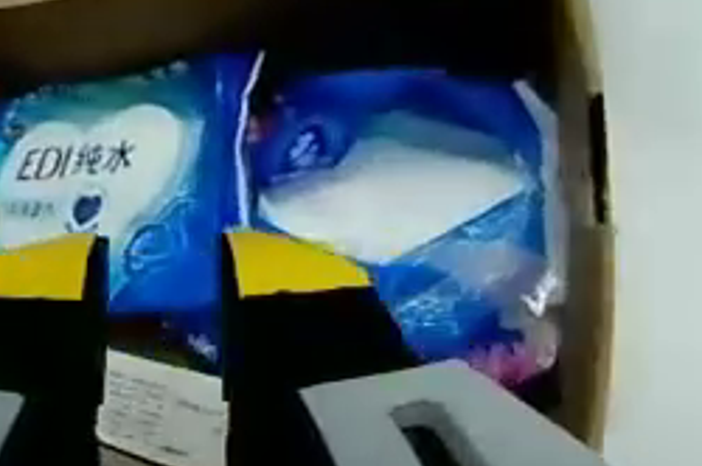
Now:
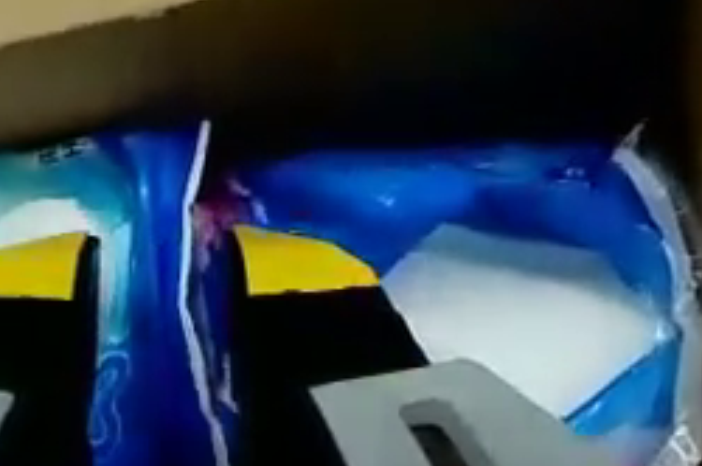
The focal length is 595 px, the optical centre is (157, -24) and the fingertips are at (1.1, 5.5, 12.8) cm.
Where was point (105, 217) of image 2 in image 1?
[184, 115]
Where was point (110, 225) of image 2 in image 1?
[188, 118]
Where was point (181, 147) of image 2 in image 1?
[243, 67]
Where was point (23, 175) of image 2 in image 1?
[125, 90]
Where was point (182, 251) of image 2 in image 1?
[238, 131]
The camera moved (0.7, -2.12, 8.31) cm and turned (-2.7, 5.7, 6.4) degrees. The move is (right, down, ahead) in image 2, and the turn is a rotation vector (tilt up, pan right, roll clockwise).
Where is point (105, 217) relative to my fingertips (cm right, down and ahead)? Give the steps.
Same point in image 1: (184, 115)
Lens distortion: too large to triangulate
Estimated depth ≈ 14.4 cm
Right of the camera ≈ -1.3 cm
Down from the camera ≈ 6.2 cm
From the fingertips = (right, down, depth) - fingertips = (-1.3, 6.2, 14.4) - (1.1, 5.5, 12.8) = (-2.4, 0.7, 1.6) cm
If I closed now, would that point be between the fingertips? no
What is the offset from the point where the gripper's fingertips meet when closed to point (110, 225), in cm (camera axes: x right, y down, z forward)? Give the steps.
Same point in image 1: (188, 118)
Lens distortion: too large to triangulate
Estimated depth ≈ 14.1 cm
Right of the camera ≈ -1.2 cm
Down from the camera ≈ 6.3 cm
From the fingertips = (right, down, depth) - fingertips = (-1.2, 6.3, 14.1) - (1.1, 5.5, 12.8) = (-2.3, 0.8, 1.3) cm
If I closed now, would that point be between the fingertips? maybe
